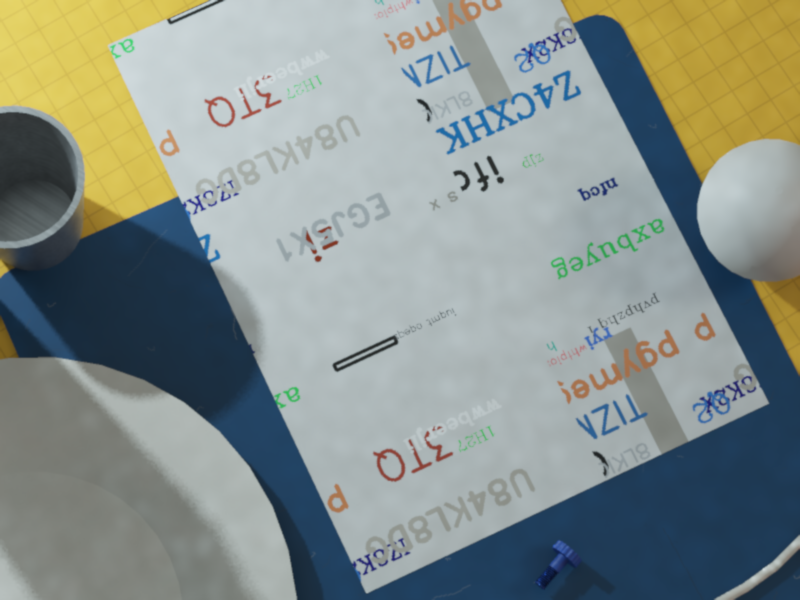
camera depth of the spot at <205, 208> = 1.28 metres
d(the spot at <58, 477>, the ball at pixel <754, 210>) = 0.35 metres
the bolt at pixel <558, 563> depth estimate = 1.23 metres
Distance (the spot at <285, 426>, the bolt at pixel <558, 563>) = 0.14 metres
